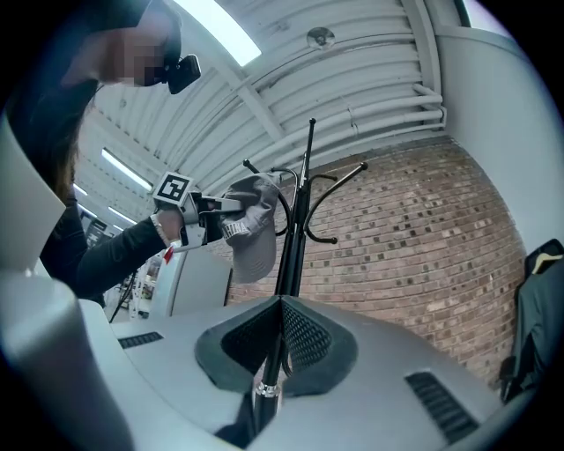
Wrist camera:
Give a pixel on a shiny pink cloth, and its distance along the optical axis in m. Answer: I can't spot any shiny pink cloth.
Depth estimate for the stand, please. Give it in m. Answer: 0.354 m or so.
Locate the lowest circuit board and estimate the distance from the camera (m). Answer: No lowest circuit board in view, so I can't say.
